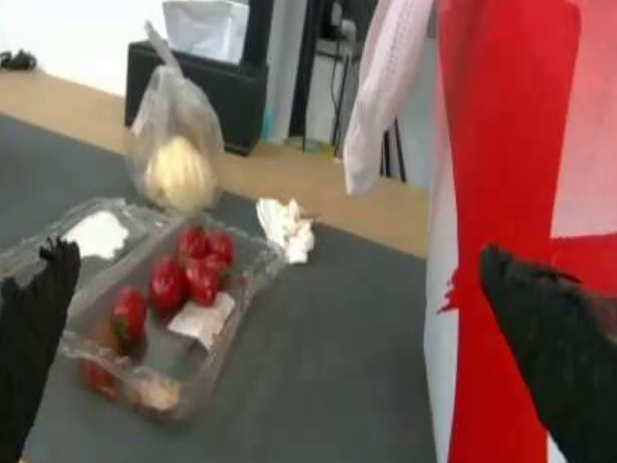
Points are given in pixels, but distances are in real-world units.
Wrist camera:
**What's the distance between point <173, 3> and point <518, 17>? Tell me briefly.**
Point <173, 3> and point <518, 17> sit about 0.643 meters from each other.

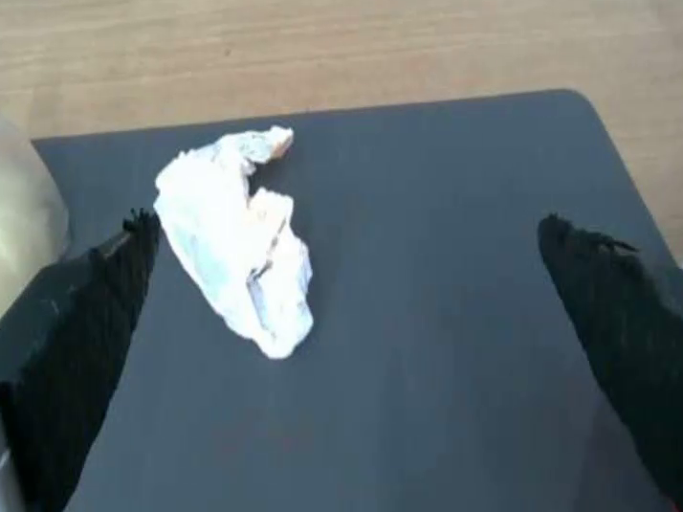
**What's the distance between point <63, 336> and point <402, 451>? Tell me briefly.**
Point <63, 336> and point <402, 451> sit about 0.146 meters from each other.

